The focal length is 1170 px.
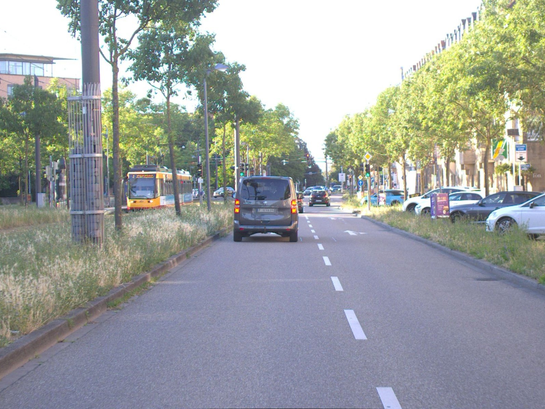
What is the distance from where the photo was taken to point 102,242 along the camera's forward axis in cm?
1883

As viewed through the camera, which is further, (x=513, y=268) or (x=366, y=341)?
(x=513, y=268)

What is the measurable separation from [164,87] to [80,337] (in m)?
26.7

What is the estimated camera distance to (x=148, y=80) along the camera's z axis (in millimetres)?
38070

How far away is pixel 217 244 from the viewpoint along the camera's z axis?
31.0 metres

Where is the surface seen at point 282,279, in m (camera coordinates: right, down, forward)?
(0.18, 1.28, 19.97)

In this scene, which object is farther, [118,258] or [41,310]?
[118,258]

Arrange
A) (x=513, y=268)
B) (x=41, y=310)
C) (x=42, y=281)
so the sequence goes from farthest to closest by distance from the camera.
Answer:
(x=513, y=268) → (x=42, y=281) → (x=41, y=310)

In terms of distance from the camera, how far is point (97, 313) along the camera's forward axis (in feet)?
44.1

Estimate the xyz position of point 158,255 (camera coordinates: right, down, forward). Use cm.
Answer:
(-192, 84, 1963)

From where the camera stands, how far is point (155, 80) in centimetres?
3824

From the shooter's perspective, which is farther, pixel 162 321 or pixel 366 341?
pixel 162 321

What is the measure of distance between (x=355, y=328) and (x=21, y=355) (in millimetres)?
4249

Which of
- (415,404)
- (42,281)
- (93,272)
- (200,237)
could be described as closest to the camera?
(415,404)

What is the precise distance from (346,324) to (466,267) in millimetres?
11075

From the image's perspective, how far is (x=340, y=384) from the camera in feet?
29.9

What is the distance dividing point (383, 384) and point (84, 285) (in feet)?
18.0

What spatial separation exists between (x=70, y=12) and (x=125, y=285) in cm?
958

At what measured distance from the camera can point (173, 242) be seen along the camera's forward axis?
22893 millimetres

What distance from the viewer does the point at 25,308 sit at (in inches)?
443

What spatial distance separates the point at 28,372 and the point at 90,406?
1.68 meters

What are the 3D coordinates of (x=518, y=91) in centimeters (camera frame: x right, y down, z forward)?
(835, -382, 3953)

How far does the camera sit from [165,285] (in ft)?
60.0
